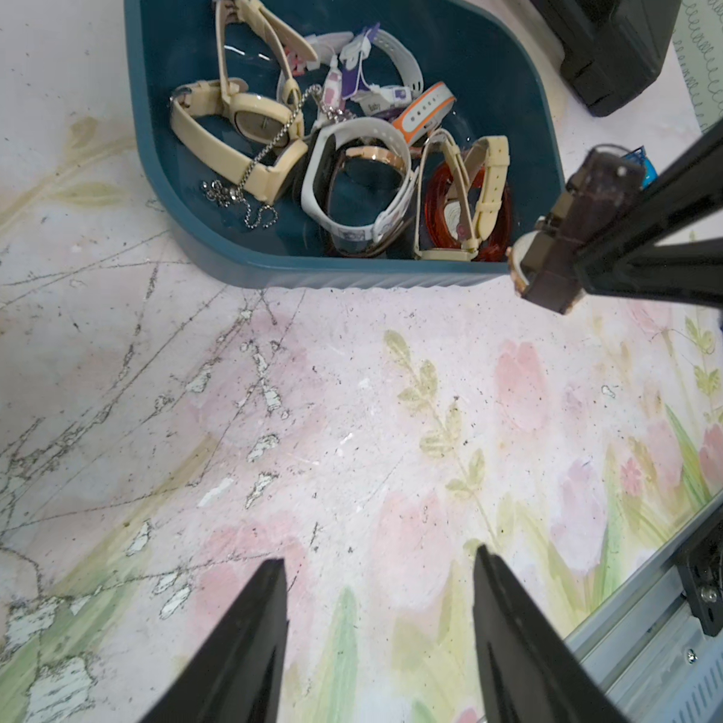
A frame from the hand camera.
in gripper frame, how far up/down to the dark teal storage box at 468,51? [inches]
Up 5.3 inches.
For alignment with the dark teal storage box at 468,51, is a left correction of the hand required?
No.
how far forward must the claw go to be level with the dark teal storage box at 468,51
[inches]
10.5 inches.
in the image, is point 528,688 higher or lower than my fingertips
Lower.
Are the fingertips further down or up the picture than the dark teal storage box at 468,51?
Down.
